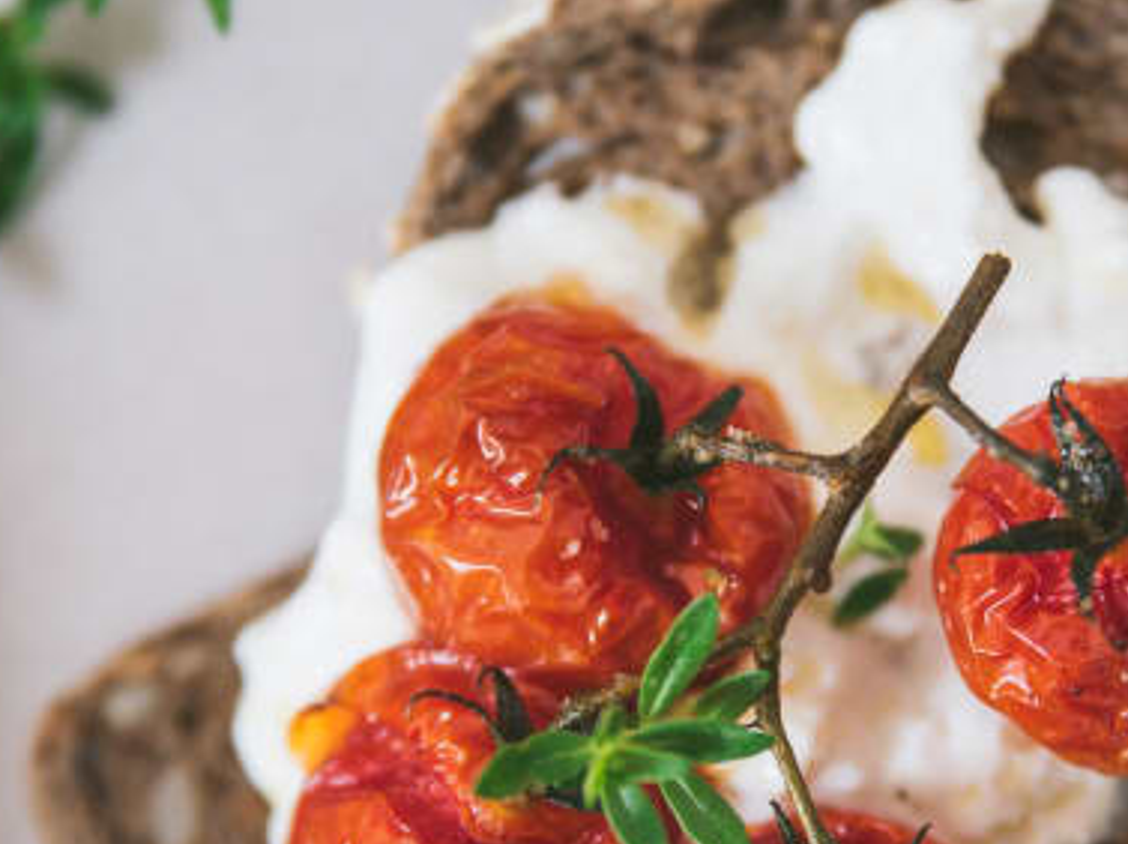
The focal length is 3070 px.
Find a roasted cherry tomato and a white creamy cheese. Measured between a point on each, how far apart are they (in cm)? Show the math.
Roasted cherry tomato: pixel (578, 516), depth: about 20.0 cm
White creamy cheese: pixel (836, 372), depth: about 22.5 cm
Gap in the image plane: about 2.1 cm
Depth gap = 22.5 - 20.0 = 2.5 cm
Distance = sqrt(gap in the image plane^2 + depth gap^2) = sqrt(2.1^2 + 2.5^2) = 3.3 cm
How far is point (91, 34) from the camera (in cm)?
27.8
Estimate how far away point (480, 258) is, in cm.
22.8
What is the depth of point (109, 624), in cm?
27.9
